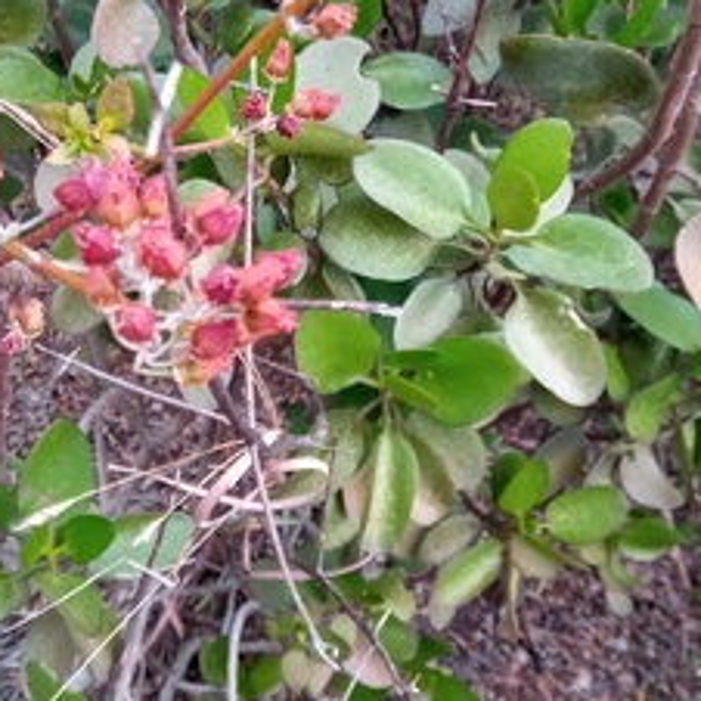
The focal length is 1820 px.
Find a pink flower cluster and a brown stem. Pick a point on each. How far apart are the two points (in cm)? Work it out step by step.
Pink flower cluster: at (172, 271), depth ≈ 41.1 cm
Brown stem: at (293, 13), depth ≈ 43.2 cm
Offset across the image ≈ 6.7 cm
Depth offset = 43.2 − 41.1 = 2.1 cm
Distance = √(offset across the image² + depth offset²) = √(6.7² + 2.1²) = 7.0 cm
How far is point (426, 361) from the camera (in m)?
0.596
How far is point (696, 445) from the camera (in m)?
0.785
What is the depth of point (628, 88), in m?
0.654
